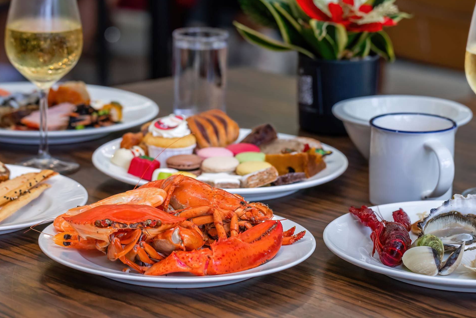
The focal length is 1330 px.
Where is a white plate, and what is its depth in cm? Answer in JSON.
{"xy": [176, 279], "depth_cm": 118.4}
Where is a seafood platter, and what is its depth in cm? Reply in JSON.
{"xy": [176, 237], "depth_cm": 120.3}
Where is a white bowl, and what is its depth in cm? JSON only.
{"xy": [392, 104], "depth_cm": 164.4}
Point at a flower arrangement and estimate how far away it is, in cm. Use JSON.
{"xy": [324, 5], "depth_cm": 166.6}
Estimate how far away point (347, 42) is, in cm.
174.5
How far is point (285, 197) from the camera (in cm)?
146.3
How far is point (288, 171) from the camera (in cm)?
149.4
